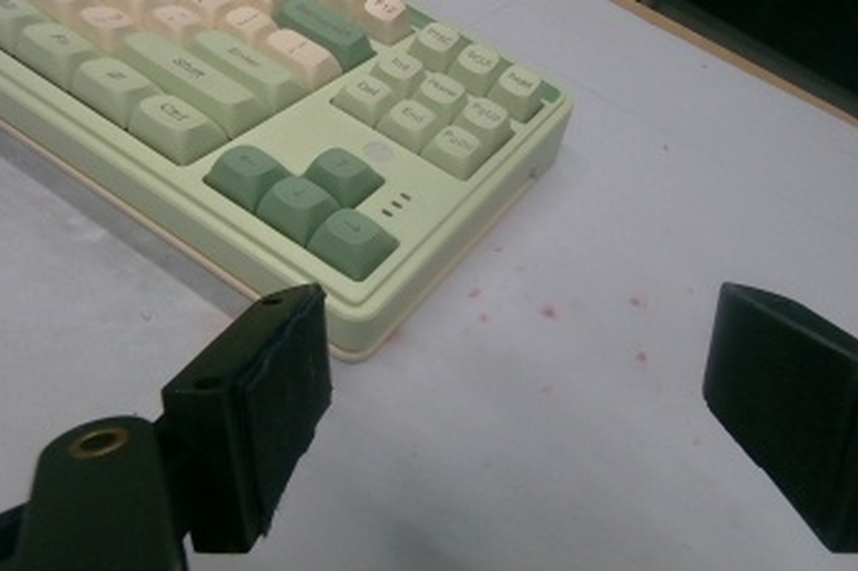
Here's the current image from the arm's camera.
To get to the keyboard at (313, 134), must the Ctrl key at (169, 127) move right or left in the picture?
Right.

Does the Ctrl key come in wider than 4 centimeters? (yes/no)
No.

